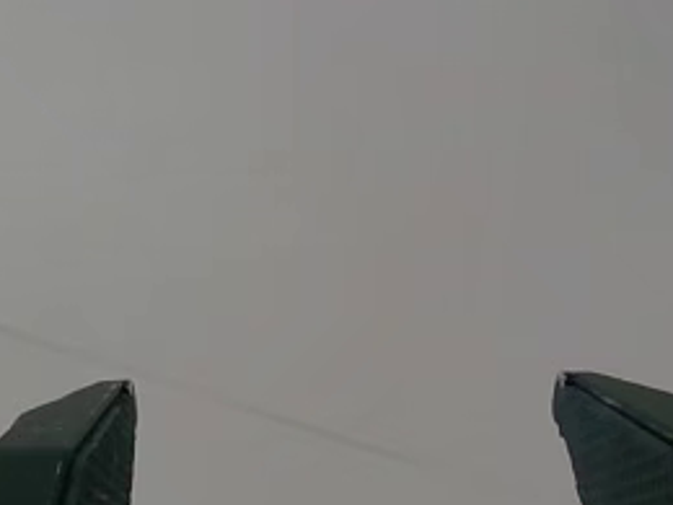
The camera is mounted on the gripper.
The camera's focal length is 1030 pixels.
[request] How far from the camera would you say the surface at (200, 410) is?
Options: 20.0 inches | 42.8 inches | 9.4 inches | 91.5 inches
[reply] 9.4 inches
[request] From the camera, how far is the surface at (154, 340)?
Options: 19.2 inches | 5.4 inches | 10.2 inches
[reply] 10.2 inches
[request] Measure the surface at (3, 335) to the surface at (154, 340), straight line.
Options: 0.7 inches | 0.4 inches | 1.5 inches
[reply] 1.5 inches
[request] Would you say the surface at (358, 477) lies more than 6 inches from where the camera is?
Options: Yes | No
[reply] Yes
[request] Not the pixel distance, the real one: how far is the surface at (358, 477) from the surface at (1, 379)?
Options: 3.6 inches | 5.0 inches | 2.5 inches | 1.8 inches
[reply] 3.6 inches
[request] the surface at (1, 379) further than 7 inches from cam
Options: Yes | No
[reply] Yes
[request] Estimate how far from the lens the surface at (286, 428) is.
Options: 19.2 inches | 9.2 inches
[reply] 9.2 inches
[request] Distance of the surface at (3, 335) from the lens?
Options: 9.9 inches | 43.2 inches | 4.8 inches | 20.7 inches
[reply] 9.9 inches
